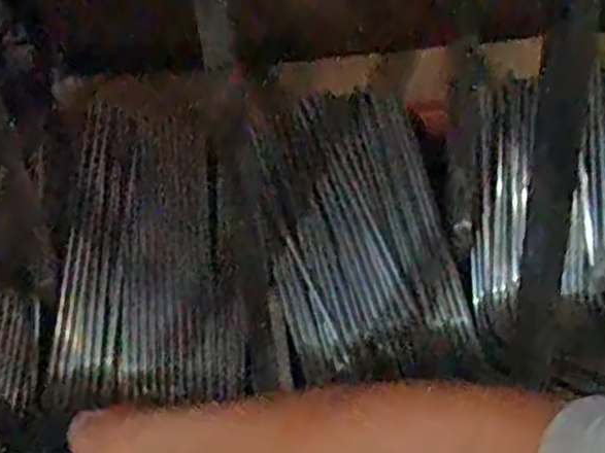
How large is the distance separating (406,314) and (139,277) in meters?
0.371

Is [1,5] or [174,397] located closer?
[1,5]

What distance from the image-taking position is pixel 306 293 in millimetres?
1050

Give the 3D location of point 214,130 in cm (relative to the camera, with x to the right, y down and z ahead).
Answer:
(-11.7, -12.9, 101.6)

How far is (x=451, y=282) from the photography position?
42.54 inches

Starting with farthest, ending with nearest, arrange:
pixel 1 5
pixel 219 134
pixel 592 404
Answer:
pixel 219 134 > pixel 1 5 > pixel 592 404

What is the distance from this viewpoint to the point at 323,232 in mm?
1072

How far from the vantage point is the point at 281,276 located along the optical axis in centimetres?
105.0

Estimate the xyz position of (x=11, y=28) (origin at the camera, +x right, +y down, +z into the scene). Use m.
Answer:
(-0.361, -0.246, 0.949)

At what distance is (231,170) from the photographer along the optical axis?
104.0 cm

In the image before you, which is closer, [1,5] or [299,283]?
[1,5]

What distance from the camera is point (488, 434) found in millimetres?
375

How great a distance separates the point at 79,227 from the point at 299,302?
317mm

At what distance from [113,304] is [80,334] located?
2.30 inches

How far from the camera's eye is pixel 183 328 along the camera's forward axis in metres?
1.054

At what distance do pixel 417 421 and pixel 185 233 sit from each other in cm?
70.1

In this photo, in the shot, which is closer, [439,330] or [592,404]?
[592,404]

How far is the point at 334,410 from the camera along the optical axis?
16.48 inches

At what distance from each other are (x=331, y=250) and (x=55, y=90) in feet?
1.394

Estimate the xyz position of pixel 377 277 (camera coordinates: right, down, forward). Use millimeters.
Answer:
(104, 71, 1053)

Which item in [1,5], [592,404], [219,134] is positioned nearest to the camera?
[592,404]

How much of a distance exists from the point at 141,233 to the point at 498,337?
0.509 metres

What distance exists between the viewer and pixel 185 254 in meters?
1.055
